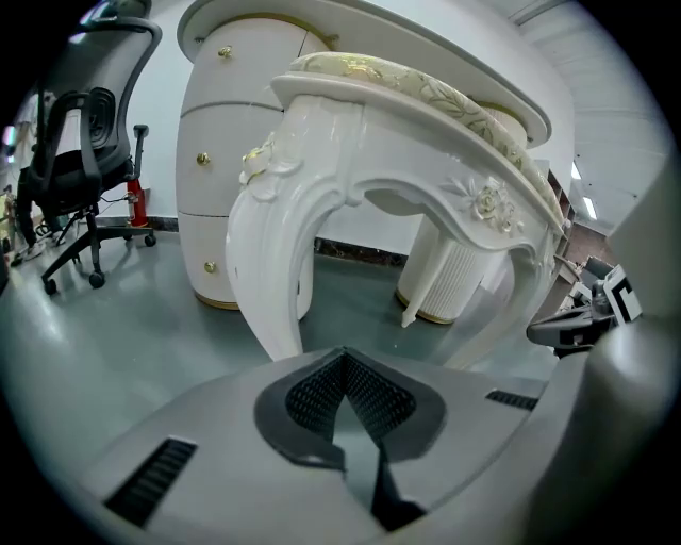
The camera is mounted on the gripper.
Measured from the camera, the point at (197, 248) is 27.8 cm away.
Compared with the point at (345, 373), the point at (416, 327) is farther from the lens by 36.1 cm.
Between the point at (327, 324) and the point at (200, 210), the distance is 37.2 cm.
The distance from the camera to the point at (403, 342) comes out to 40.4 cm.
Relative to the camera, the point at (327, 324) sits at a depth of 40.8 cm.
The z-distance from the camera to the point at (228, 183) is 19.6 cm.
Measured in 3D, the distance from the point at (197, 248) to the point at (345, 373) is 38.2 cm.
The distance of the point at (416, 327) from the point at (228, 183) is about 57.6 cm.
